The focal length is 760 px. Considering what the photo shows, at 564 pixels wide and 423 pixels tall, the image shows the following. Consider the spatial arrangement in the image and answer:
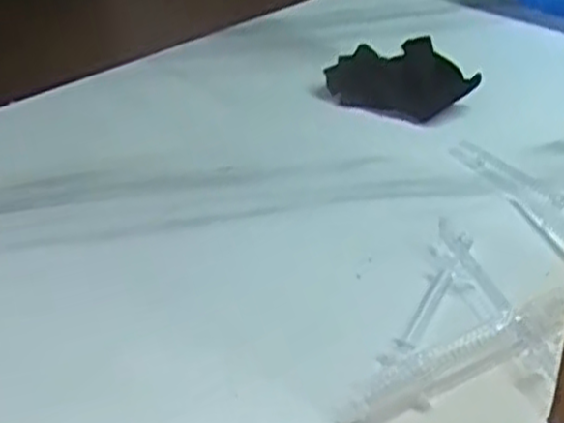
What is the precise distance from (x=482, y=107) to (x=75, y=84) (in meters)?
0.39

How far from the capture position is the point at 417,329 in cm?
48.0

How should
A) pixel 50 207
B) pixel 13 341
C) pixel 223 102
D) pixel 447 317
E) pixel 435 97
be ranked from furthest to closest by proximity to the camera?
pixel 223 102 > pixel 435 97 > pixel 50 207 > pixel 13 341 > pixel 447 317

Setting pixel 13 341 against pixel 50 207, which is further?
pixel 50 207

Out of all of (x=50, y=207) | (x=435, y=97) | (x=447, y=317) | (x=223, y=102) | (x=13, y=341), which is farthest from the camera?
(x=223, y=102)

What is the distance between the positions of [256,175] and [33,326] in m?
0.21

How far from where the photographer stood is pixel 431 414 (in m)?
0.44

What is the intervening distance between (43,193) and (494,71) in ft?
1.37

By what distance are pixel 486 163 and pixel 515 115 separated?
2.23 inches

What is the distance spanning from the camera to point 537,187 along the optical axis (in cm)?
60.5

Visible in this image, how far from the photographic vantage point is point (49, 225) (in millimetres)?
599

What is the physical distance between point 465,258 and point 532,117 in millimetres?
190

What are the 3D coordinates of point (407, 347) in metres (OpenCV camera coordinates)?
(0.078, 0.084, 0.469)

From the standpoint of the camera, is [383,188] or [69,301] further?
[383,188]

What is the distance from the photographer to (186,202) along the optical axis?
0.62 meters

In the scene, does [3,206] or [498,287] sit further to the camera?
[3,206]

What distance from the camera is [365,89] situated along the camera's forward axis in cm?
72.5

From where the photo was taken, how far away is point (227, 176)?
0.64 meters

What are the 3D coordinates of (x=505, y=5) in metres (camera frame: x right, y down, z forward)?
(0.277, -0.255, 0.938)

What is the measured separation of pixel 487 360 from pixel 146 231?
276mm

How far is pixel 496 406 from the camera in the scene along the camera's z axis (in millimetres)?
436

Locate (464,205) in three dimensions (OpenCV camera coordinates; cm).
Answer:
(14.0, -0.4, 58.0)

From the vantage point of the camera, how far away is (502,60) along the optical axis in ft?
2.34
